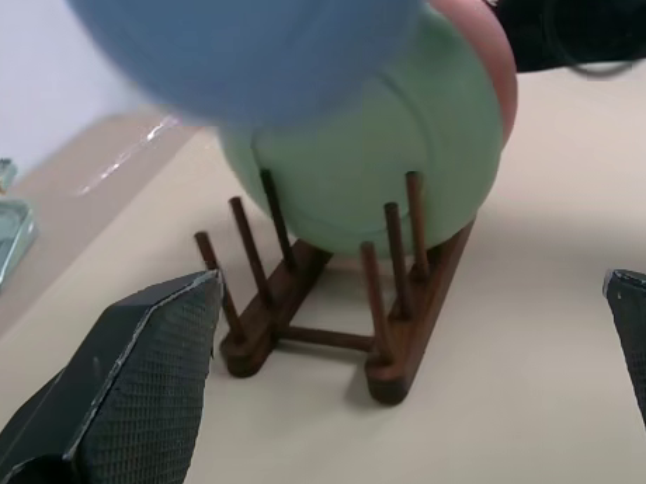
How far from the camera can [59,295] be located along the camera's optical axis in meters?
0.454

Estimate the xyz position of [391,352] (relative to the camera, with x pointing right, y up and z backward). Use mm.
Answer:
(36, -59, -292)

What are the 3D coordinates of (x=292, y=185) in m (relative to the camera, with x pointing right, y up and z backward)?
(-0.019, 0.036, -0.358)

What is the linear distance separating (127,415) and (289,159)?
29.0 centimetres

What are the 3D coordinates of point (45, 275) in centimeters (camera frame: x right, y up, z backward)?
(-23.6, -2.9, -48.9)

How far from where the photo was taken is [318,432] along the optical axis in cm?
28.6

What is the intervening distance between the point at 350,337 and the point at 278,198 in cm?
10.6

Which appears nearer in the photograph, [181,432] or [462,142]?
[181,432]

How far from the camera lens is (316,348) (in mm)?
341

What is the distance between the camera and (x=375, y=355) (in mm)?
298

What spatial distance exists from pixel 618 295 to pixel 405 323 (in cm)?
23.0

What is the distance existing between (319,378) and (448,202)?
12.7cm

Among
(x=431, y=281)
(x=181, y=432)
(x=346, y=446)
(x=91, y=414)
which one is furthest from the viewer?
(x=431, y=281)

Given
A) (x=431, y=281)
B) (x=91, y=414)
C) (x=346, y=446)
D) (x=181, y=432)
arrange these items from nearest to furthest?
(x=91, y=414), (x=181, y=432), (x=346, y=446), (x=431, y=281)

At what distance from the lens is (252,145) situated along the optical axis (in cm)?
35.3

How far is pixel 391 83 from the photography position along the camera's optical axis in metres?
0.293

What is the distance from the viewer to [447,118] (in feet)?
0.969

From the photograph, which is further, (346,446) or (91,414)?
(346,446)

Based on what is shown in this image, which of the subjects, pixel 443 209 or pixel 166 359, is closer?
pixel 166 359

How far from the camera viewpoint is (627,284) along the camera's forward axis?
89 mm

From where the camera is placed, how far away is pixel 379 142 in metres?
0.316

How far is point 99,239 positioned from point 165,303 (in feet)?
1.572
